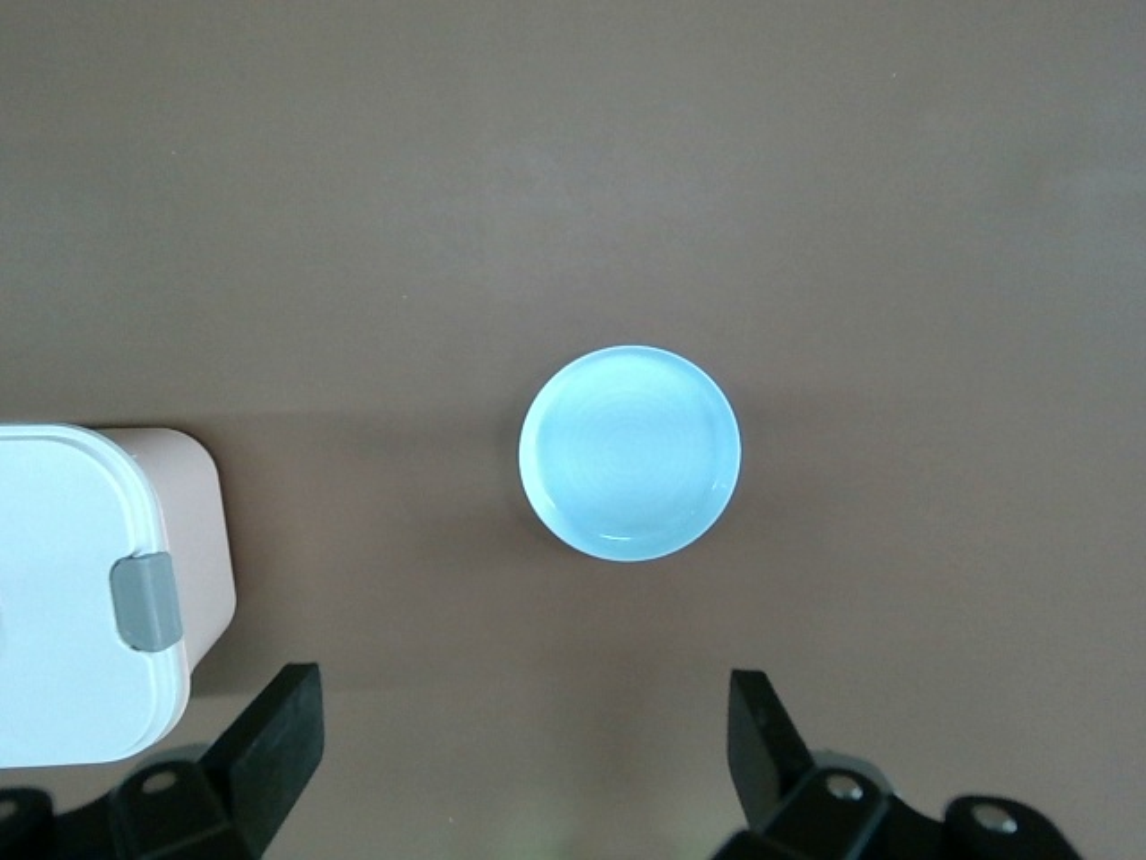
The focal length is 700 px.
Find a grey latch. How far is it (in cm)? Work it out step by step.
Pixel: (145, 595)
Opposite edges: (138, 557), (154, 651)
Size in the image = sqrt((154 - 138)^2 + (651 - 557)^2) = 95 px
True size: about 6.4 cm
Depth = focal length * true size / size in the image = 700 * 6.4 / 95 = 47.2 cm
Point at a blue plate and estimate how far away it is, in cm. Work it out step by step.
Pixel: (631, 438)
Opposite edges: (520, 453), (740, 453)
Size in the image = 740 - 520 = 220 px
True size: about 18.3 cm
Depth = focal length * true size / size in the image = 700 * 18.3 / 220 = 58.2 cm
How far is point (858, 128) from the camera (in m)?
0.55
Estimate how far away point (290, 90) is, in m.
0.54
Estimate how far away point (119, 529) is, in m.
0.44
